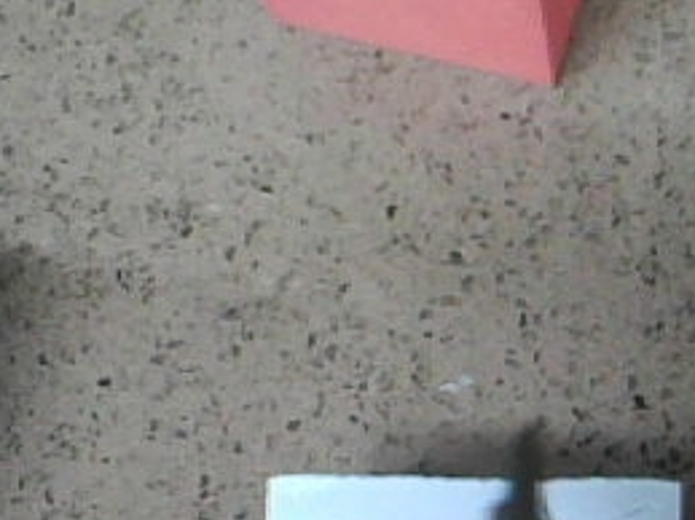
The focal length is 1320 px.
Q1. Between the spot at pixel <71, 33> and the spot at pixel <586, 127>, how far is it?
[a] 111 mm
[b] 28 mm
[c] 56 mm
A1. [a] 111 mm

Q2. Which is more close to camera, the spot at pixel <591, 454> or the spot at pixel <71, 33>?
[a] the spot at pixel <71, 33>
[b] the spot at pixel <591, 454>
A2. [b] the spot at pixel <591, 454>

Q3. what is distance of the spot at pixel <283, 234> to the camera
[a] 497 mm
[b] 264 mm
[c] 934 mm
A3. [b] 264 mm

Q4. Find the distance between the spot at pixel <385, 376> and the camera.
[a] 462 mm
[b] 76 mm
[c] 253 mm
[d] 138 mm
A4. [c] 253 mm

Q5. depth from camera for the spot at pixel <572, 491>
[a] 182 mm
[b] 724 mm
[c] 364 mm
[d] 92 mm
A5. [a] 182 mm

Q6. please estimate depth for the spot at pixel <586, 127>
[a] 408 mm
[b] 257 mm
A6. [b] 257 mm

